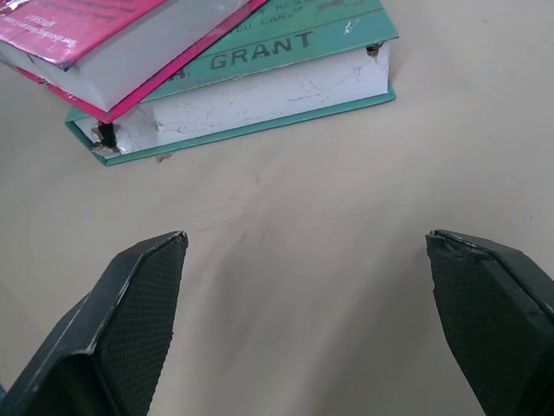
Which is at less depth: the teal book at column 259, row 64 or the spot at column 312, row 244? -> The spot at column 312, row 244 is in front.
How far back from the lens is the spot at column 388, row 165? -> Estimated at 14.3 centimeters.
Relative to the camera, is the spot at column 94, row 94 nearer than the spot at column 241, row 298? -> no
